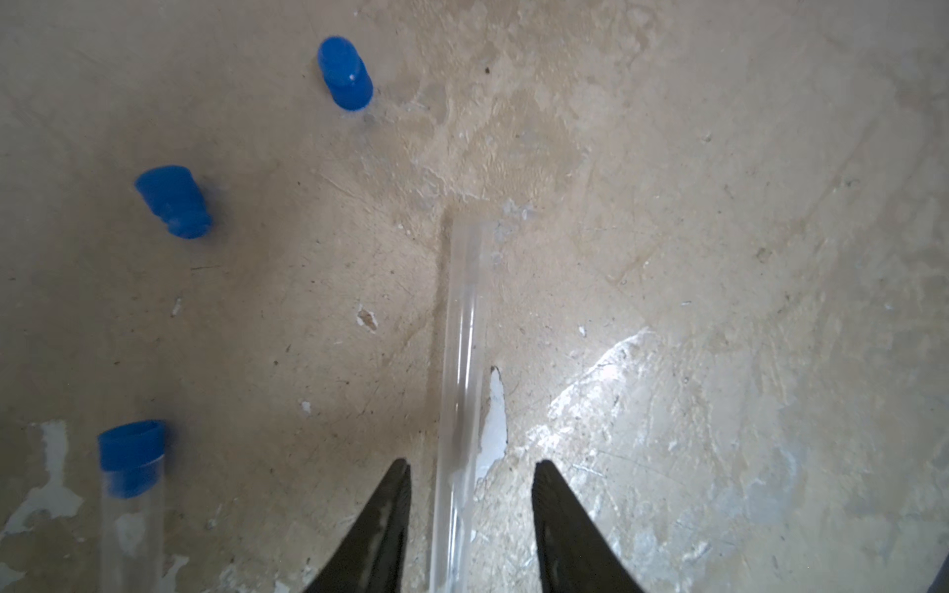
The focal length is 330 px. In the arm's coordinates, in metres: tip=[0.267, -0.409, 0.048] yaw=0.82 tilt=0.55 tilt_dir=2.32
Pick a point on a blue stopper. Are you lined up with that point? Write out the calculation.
Blue stopper: at (337, 58)
Where the gripper would land: (469, 439)
Gap right in the image ≈ -0.044 m
Gap up in the image ≈ 0.127 m
Image right, in the arm's axes = (cos(yaw), sin(yaw)) = (cos(0.82), sin(0.82)) = (0.682, 0.731)
Image up, in the arm's axes = (-sin(yaw), cos(yaw)) = (-0.731, 0.682)
Move = gap right × image right + gap up × image up = -0.044 × (0.682, 0.731) + 0.127 × (-0.731, 0.682) = (-0.123, 0.054) m
Target = tip + move = (0.267, -0.409) + (-0.123, 0.054) = (0.144, -0.355) m
Distance to move = √((-0.123)² + 0.054²) = 0.134 m
Lined up (within 0.02 m)? 0.134 ≥ 0.02, so no
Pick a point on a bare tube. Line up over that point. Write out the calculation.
Bare tube: at (462, 369)
Where the gripper would land: (469, 439)
Gap right in the image ≈ -0.002 m
Gap up in the image ≈ 0.026 m
Image right, in the arm's axes = (cos(yaw), sin(yaw)) = (cos(0.82), sin(0.82)) = (0.682, 0.731)
Image up, in the arm's axes = (-sin(yaw), cos(yaw)) = (-0.731, 0.682)
Move = gap right × image right + gap up × image up = -0.002 × (0.682, 0.731) + 0.026 × (-0.731, 0.682) = (-0.020, 0.016) m
Target = tip + move = (0.267, -0.409) + (-0.020, 0.016) = (0.247, -0.393) m
Distance to move = √((-0.020)² + 0.016²) = 0.026 m
Lined up before moving (within 0.02 m)? 0.026 ≥ 0.02, so no
